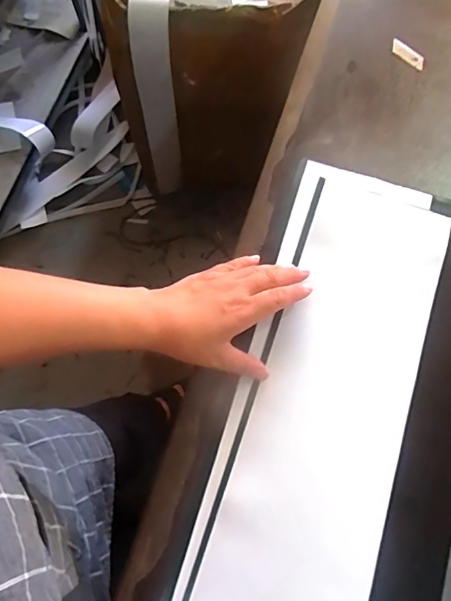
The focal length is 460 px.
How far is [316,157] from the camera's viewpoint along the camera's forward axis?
52.0 centimetres

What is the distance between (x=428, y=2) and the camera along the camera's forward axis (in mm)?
575

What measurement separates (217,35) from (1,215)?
85.6 centimetres

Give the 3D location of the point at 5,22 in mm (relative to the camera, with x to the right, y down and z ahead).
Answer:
(-703, -888, 1482)

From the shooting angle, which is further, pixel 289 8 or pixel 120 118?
pixel 120 118

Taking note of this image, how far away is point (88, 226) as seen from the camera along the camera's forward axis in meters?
1.43

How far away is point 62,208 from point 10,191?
0.17m

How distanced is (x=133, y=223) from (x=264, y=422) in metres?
1.10

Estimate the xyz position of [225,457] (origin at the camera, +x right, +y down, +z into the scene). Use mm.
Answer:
(0, 146, 433)

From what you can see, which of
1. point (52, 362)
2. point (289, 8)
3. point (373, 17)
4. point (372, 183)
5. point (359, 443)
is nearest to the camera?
point (359, 443)

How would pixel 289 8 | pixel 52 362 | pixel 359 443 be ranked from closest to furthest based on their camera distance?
1. pixel 359 443
2. pixel 289 8
3. pixel 52 362

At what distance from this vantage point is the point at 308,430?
0.44 metres

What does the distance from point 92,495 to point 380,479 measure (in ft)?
1.11

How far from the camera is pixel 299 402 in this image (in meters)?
0.45

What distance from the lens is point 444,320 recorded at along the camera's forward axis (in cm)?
46.7

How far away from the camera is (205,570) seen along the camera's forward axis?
0.41 metres

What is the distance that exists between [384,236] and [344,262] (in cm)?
5.2

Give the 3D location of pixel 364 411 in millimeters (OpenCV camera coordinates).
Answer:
(133, 107, 443)

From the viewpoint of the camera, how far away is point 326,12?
1.876 feet

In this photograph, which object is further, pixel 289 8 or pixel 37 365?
pixel 37 365

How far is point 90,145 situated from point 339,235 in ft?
4.01

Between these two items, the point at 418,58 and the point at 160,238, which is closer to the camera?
the point at 418,58

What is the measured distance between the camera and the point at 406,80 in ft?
1.80
